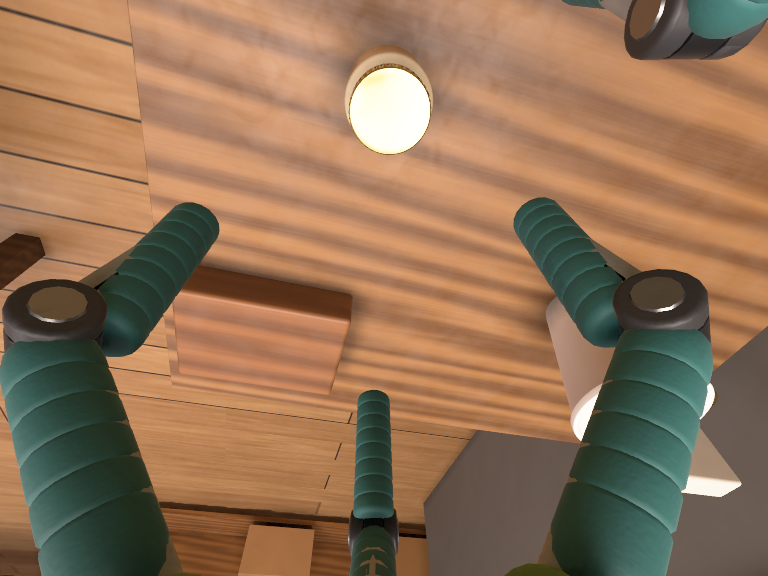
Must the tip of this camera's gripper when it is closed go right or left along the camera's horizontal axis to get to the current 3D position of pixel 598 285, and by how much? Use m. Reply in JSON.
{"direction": "right", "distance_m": 0.048}

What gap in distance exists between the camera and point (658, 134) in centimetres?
40.7

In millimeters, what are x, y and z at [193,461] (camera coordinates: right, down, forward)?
(-1052, 958, 2083)

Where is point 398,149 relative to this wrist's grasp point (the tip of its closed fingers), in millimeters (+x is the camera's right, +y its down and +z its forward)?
(17, -117, 182)

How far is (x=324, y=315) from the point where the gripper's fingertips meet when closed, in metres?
0.359

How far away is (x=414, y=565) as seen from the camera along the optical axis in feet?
7.799

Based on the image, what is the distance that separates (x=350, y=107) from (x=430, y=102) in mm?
72

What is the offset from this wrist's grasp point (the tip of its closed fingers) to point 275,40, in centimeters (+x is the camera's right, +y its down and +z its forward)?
(-9.5, -23.0, 21.8)

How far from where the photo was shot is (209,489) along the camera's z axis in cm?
228.5

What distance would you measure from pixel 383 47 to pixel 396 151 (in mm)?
98

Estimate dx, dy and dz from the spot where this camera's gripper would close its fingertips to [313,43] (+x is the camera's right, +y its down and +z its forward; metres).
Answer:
(-0.061, -0.229, 0.220)

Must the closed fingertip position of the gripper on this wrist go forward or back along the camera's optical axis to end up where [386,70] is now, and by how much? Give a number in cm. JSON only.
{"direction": "forward", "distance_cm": 14.7}

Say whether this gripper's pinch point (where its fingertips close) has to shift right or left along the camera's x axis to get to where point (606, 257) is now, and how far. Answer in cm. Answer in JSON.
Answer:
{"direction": "right", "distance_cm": 5.3}

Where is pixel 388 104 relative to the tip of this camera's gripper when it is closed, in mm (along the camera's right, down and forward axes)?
(8, -144, 161)

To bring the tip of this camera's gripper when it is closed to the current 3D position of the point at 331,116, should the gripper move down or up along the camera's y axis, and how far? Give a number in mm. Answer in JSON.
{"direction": "up", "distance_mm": 179}

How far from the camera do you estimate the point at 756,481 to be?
769 millimetres

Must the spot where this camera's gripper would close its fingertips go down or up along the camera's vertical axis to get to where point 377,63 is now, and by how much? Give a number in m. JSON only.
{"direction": "up", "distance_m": 0.179}

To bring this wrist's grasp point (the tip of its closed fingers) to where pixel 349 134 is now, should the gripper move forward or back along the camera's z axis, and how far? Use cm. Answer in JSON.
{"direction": "forward", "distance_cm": 27.0}

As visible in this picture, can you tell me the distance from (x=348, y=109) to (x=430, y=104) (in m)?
0.072

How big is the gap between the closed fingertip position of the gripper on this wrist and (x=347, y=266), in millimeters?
377
